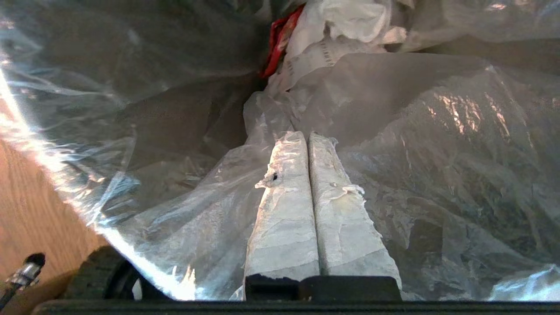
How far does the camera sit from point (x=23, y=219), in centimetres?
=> 50.2 cm
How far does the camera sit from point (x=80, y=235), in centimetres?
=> 51.8 cm
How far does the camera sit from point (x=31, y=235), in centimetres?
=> 51.4 cm
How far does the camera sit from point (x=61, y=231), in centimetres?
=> 51.0 cm
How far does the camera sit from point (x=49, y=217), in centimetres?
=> 49.8 cm
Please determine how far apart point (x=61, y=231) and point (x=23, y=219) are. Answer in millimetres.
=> 66 mm
